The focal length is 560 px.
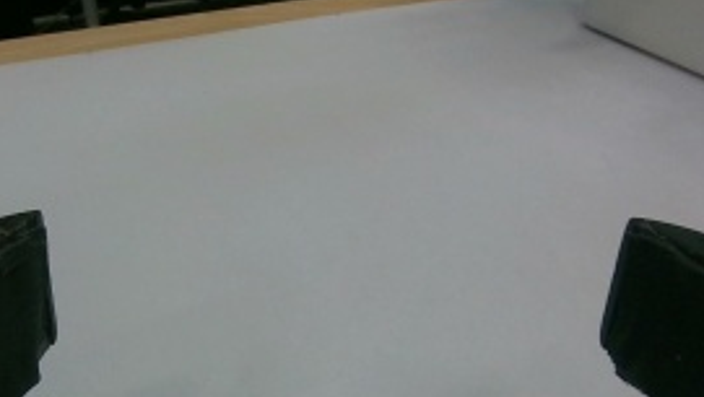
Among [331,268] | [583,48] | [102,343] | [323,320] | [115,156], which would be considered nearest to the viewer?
[102,343]

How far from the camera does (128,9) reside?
194.8 cm

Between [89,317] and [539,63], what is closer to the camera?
[89,317]

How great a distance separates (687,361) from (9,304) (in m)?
0.092

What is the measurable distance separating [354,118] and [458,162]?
0.214ft

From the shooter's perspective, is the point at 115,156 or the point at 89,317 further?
the point at 115,156

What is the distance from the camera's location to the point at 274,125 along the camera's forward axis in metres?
0.313

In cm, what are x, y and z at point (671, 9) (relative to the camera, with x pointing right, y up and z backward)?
(21.7, 13.0, -42.4)

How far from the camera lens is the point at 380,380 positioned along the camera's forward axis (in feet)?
0.623

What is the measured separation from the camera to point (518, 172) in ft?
0.994

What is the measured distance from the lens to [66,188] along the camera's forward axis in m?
0.248

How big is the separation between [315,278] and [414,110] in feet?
0.512

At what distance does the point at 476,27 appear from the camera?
0.468 m

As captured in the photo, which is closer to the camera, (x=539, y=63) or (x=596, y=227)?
(x=596, y=227)

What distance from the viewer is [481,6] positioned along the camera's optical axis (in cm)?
50.7

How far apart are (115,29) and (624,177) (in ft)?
1.266

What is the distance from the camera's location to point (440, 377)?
19.4cm

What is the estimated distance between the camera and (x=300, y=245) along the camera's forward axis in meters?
0.238

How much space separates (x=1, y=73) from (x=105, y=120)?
0.096 m

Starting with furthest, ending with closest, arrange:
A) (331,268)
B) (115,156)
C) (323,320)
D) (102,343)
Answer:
(115,156) → (331,268) → (323,320) → (102,343)

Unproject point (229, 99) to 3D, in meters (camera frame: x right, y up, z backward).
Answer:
(-0.074, 0.059, -0.333)

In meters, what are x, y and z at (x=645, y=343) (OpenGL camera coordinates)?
(0.042, -0.021, -0.088)

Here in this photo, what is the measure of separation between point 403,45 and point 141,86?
193mm
